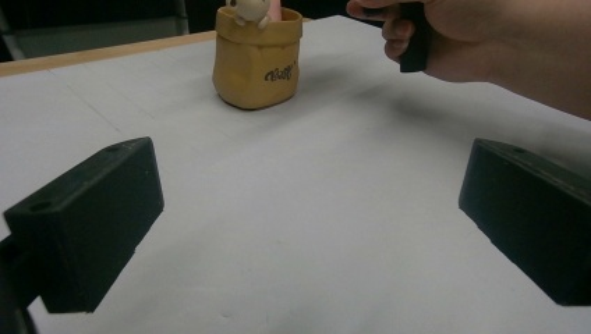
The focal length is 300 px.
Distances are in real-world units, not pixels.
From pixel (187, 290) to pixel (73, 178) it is 9.7 centimetres.
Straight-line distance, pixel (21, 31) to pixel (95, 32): 27.1 centimetres.
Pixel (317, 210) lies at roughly 19.2 centimetres from the camera.
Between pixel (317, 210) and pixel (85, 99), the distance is 23.5 centimetres.
